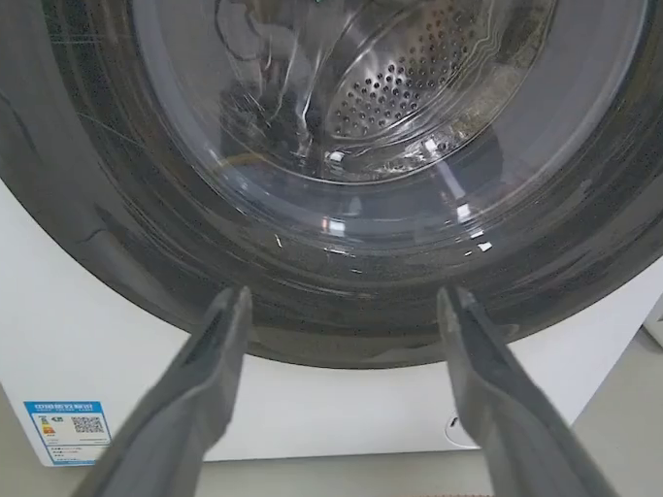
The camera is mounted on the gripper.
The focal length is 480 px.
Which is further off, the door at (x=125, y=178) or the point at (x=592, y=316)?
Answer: the point at (x=592, y=316)
